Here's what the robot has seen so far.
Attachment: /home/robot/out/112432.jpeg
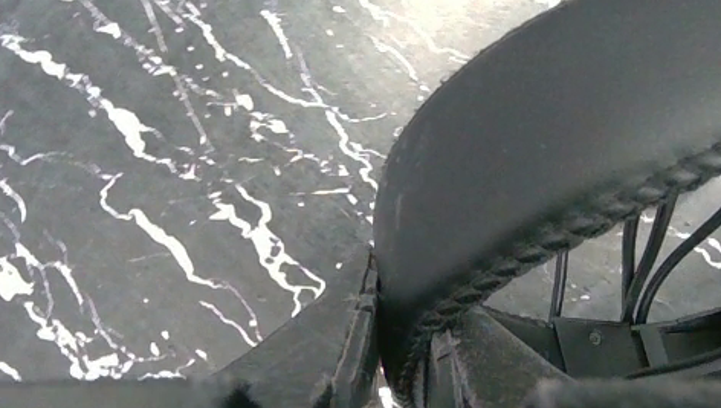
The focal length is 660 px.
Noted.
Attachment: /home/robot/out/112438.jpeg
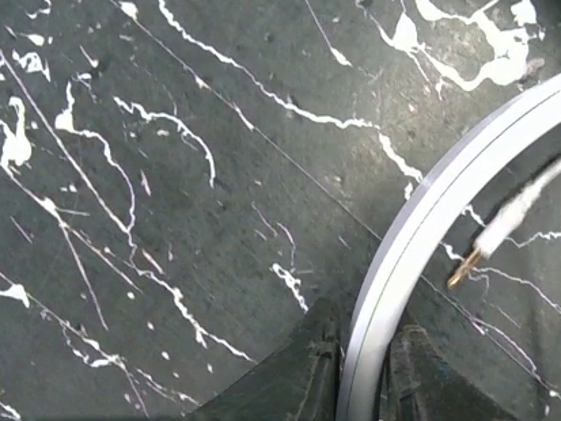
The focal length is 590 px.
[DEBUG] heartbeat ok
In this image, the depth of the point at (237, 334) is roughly 18.5 cm.
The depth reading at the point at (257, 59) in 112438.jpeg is 17.9 cm.
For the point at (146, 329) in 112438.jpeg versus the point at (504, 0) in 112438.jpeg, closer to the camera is the point at (504, 0) in 112438.jpeg.
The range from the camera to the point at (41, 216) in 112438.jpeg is 19.9 cm.
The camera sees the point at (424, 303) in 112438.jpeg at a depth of 17.0 cm.
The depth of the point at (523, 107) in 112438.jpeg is 10.5 cm.
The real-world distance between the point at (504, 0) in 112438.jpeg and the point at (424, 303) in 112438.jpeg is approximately 9.0 cm.
